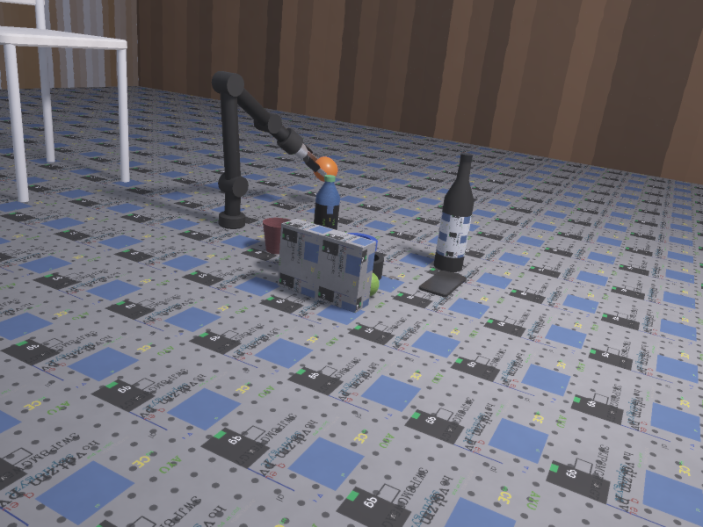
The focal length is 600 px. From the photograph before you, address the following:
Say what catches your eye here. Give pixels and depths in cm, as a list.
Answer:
- phone (442, 283): 146.8 cm
- box (326, 264): 128.6 cm
- bottle (455, 220): 152.2 cm

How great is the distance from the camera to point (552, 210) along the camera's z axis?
91.45 inches

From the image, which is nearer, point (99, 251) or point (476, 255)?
point (99, 251)

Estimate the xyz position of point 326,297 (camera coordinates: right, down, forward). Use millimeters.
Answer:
(-54, 73, 1308)

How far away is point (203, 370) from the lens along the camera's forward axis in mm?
1009

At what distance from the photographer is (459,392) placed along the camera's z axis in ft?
3.368

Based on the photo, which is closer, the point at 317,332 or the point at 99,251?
the point at 317,332

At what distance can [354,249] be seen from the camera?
1.238 m

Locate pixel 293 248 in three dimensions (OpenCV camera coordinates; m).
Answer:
(-0.128, -0.034, 1.322)

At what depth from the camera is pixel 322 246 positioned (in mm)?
1278

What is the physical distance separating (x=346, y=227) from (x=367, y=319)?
2.086 feet

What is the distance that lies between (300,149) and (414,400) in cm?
109.0

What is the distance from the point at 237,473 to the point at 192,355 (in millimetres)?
316

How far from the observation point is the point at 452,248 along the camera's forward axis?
1.547m

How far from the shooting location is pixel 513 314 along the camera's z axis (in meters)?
1.359

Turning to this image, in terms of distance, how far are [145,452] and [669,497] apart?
71.3cm

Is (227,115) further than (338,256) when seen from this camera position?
Yes

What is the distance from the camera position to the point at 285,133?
184.2 cm
